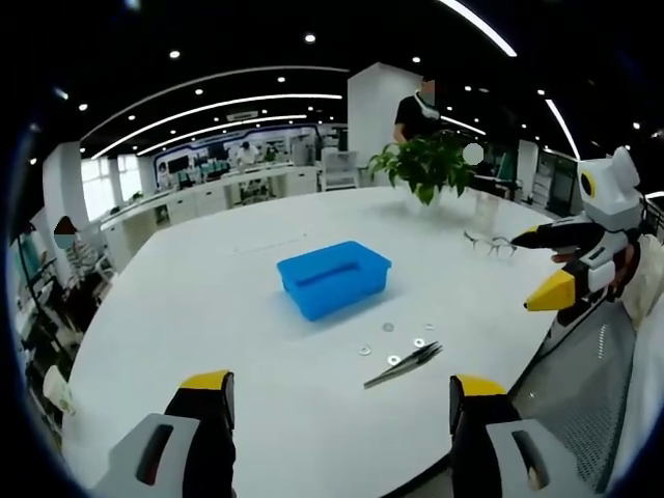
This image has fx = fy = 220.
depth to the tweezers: 0.25 m
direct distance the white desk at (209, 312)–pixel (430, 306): 0.39 m
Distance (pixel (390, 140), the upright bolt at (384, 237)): No upright bolt in view
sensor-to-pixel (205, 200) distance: 2.11 m
